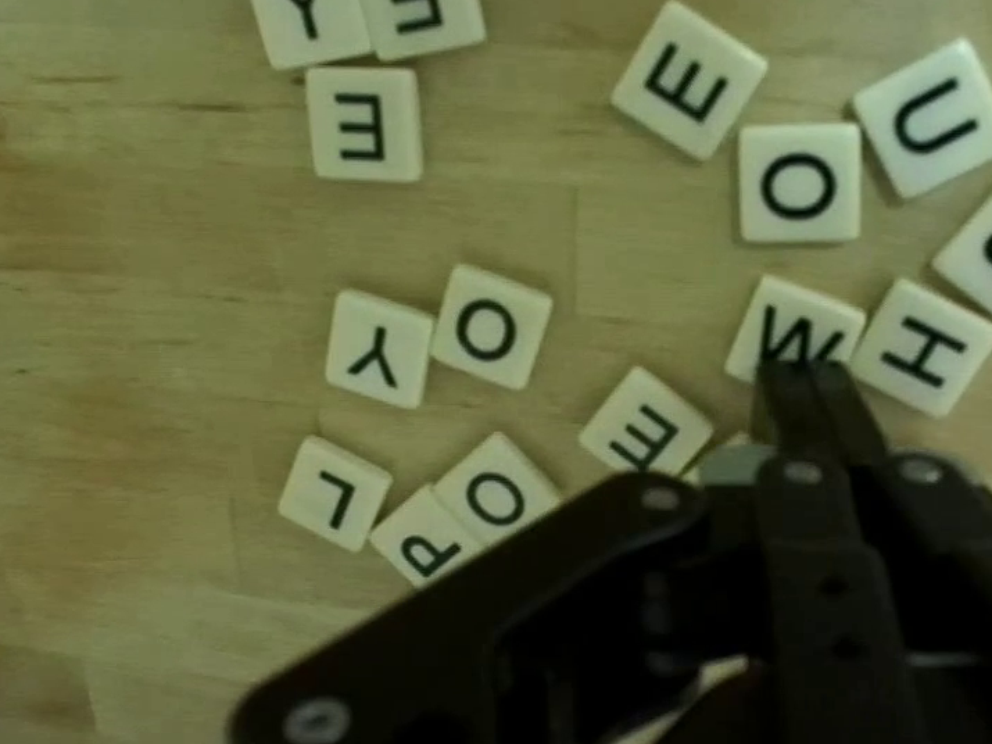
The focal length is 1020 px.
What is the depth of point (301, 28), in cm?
16.9
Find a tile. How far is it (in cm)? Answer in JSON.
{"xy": [694, 74], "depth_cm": 16.0}
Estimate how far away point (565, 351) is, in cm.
18.4
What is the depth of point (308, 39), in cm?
16.9
